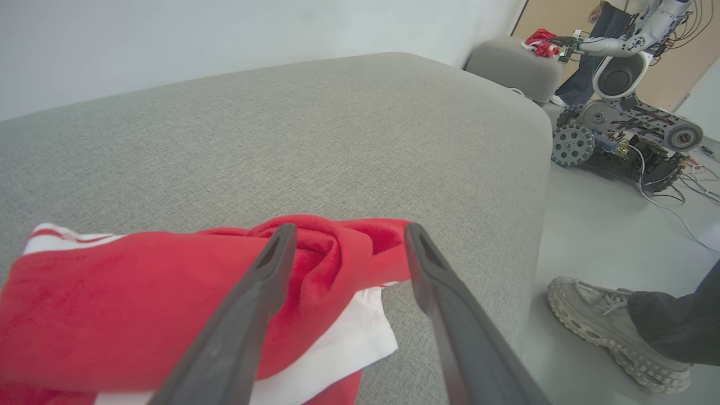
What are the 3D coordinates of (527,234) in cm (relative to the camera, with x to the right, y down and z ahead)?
(15.4, 1.0, 25.2)

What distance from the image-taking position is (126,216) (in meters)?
0.158

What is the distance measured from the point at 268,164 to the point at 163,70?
1.120 ft

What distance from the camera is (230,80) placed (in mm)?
335

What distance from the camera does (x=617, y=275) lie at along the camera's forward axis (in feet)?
2.503

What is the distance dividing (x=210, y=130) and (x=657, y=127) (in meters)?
1.566

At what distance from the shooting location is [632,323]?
1.678 feet

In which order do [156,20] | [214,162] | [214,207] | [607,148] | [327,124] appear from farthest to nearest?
[607,148] > [156,20] > [327,124] > [214,162] > [214,207]

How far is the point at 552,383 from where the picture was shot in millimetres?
507

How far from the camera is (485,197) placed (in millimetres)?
271

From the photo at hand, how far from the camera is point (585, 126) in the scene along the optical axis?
1153 mm

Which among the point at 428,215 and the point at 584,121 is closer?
the point at 428,215

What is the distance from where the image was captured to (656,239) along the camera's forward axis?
0.969 meters

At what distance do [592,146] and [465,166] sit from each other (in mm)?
1111

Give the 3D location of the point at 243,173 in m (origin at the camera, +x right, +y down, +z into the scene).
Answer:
(-0.088, -0.037, 0.206)

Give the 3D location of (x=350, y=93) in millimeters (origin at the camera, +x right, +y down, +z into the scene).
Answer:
(-15, -184, 389)

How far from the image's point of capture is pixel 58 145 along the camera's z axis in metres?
0.186

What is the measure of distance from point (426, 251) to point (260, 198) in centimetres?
13.9

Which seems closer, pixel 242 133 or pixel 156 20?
pixel 242 133

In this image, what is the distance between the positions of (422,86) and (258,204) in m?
0.428

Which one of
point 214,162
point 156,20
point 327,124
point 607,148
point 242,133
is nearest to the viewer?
point 214,162

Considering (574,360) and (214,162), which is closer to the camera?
(214,162)

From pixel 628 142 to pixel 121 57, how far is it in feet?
5.288
